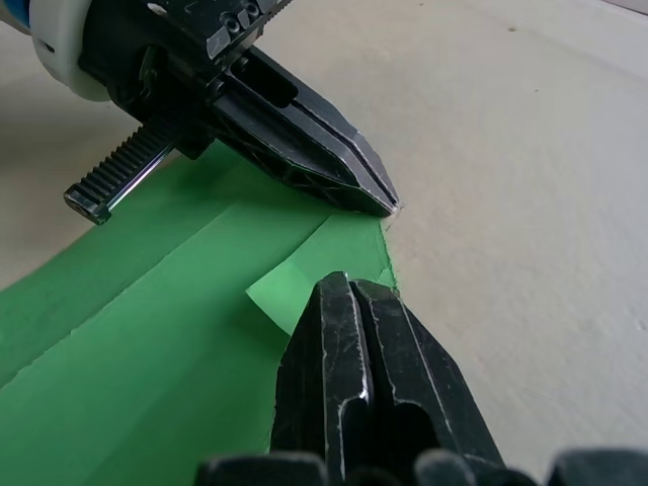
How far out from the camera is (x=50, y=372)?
0.112 metres

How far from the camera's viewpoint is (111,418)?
4.07 inches

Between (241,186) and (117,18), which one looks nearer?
(117,18)

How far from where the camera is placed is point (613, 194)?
0.146 meters

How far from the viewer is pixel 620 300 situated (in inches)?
4.84

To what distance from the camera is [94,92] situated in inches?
5.51

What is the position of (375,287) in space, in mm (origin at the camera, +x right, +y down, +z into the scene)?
(11, 10, 86)

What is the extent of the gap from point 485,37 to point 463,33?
1.2cm

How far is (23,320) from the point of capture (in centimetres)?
12.8

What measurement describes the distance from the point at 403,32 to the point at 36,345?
8.54 inches

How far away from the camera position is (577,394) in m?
0.108

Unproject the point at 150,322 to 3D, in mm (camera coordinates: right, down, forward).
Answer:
(-53, 25, 121)

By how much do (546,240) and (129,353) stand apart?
0.140m

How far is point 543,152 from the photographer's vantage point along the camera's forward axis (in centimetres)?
16.0

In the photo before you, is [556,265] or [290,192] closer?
[556,265]

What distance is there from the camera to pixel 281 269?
133mm

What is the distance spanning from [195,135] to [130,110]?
0.073 feet

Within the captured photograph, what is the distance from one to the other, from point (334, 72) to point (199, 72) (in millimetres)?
97

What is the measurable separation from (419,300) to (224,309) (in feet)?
0.201

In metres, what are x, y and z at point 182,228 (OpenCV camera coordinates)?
(-0.052, -0.005, 0.146)

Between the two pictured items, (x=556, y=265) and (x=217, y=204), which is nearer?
(x=556, y=265)
